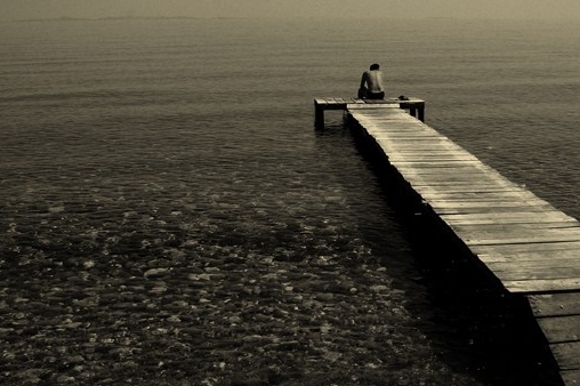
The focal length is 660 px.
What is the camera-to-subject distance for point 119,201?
17688mm

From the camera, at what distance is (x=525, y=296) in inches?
340

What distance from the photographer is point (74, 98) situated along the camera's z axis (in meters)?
38.7

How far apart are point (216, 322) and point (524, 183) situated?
37.2 ft

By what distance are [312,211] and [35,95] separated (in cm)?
2924

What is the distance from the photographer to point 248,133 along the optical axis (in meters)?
27.6

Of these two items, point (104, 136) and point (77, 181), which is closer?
point (77, 181)

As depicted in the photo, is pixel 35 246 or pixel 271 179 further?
pixel 271 179

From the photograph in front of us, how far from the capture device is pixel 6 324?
1092 centimetres

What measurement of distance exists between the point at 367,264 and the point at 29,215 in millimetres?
8586

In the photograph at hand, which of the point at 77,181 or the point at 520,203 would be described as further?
the point at 77,181

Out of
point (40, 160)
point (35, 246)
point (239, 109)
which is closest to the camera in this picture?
point (35, 246)

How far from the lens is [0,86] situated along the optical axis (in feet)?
151

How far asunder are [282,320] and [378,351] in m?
1.78

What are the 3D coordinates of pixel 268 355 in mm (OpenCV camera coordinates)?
(-291, 2324, 9738)

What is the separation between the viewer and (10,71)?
57672 millimetres

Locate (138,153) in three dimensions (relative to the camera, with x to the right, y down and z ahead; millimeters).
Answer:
(-5278, -1400, 23752)

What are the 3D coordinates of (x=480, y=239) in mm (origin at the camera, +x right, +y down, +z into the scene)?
(3095, 755, 10684)

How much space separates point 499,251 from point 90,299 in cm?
688

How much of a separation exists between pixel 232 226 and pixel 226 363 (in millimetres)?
6190

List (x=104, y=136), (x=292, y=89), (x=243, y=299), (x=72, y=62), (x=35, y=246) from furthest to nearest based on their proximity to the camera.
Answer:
(x=72, y=62), (x=292, y=89), (x=104, y=136), (x=35, y=246), (x=243, y=299)

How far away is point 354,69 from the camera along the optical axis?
59.7m

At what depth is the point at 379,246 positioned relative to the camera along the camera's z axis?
46.0ft
